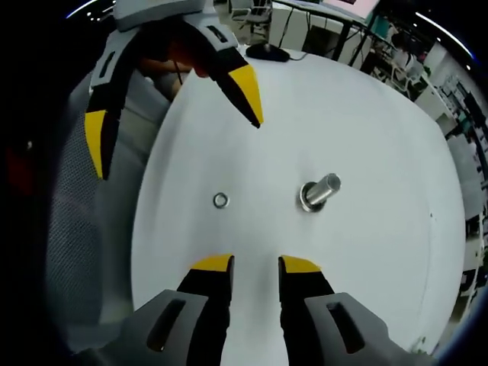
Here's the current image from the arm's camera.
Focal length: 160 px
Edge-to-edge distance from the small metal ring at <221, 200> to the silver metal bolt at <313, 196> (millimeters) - 81mm
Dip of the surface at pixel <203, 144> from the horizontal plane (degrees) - 0 deg
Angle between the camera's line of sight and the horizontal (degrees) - 70 deg
